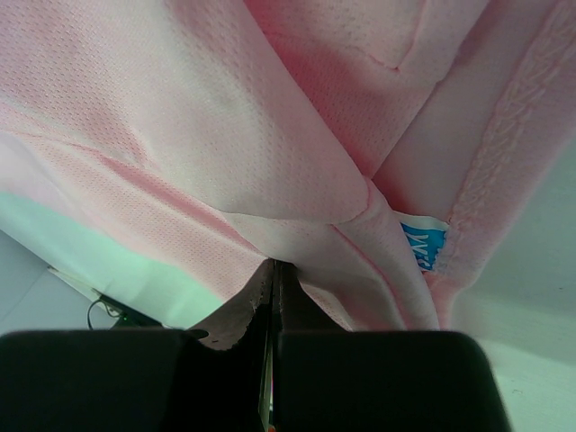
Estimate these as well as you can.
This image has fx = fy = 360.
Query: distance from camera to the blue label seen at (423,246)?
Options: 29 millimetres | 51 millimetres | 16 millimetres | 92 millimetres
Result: 92 millimetres
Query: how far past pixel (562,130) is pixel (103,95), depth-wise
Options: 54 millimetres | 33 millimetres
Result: 33 millimetres
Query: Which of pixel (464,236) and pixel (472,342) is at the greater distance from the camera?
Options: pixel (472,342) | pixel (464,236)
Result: pixel (464,236)
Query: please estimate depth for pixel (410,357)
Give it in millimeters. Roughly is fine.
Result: 32 millimetres
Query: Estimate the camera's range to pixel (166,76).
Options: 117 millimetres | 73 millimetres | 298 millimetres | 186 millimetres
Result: 73 millimetres
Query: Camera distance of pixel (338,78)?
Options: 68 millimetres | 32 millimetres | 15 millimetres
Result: 68 millimetres
